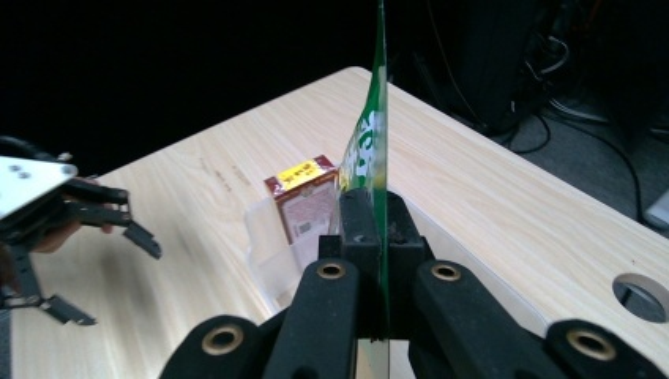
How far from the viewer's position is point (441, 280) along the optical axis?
6.7 centimetres

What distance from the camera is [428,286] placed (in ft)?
0.215

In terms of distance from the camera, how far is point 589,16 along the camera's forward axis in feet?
4.414

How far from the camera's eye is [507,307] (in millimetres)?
249

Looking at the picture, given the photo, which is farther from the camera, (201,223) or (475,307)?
(201,223)

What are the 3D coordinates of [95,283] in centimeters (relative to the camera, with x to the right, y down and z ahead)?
(-27.1, 10.5, 38.6)

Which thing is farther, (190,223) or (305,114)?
(305,114)

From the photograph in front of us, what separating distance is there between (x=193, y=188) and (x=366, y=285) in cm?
44.5

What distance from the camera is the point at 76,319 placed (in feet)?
0.876

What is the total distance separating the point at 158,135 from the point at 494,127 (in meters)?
1.228

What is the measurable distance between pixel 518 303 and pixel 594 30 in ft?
5.271

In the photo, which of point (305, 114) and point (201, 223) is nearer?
point (201, 223)

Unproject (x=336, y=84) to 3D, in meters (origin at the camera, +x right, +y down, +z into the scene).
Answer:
(0.006, -0.194, 0.625)

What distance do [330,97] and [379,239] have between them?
0.546 meters

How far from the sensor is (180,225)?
432 millimetres

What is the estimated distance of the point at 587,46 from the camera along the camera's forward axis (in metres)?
1.363

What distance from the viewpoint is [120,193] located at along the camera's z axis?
31.9 cm
